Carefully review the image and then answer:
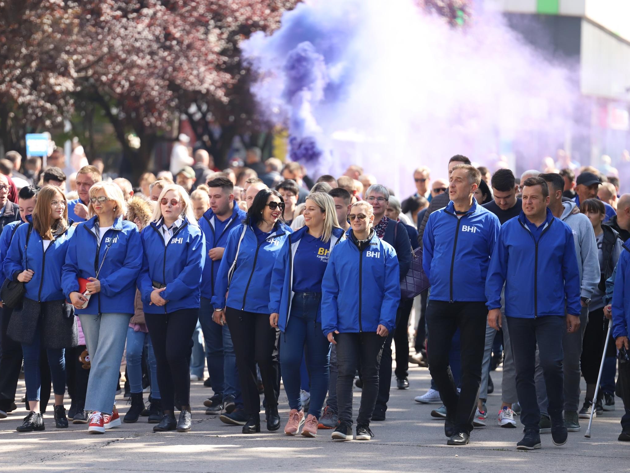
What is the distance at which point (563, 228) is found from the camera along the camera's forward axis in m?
15.3

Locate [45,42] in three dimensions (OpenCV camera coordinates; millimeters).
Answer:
(-5000, -3596, 37162)

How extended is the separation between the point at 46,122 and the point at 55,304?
25.6 m

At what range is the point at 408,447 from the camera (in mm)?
15288

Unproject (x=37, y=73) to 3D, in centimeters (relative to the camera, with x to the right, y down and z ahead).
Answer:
(-526, -308, 3794)

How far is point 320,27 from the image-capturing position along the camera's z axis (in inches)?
1741

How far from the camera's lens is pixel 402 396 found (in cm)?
2041

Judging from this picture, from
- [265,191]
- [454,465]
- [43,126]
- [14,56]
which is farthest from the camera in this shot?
[43,126]

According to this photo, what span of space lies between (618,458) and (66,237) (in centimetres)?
525

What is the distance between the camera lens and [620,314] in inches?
610

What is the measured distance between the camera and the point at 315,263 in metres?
16.3

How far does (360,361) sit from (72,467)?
3060 millimetres

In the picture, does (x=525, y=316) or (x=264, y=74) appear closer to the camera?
(x=525, y=316)

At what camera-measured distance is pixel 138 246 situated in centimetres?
1670

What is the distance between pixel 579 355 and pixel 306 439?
97.2 inches

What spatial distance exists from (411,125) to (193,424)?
3367 cm

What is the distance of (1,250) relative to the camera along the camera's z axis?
1771 cm

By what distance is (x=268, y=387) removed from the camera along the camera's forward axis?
54.4ft

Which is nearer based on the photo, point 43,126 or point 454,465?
point 454,465

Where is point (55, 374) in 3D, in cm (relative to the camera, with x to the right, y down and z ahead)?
(-218, 116, 1685)

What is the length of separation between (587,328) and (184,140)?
147 ft

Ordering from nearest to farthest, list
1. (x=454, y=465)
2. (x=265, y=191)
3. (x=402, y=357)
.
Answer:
(x=454, y=465) < (x=265, y=191) < (x=402, y=357)
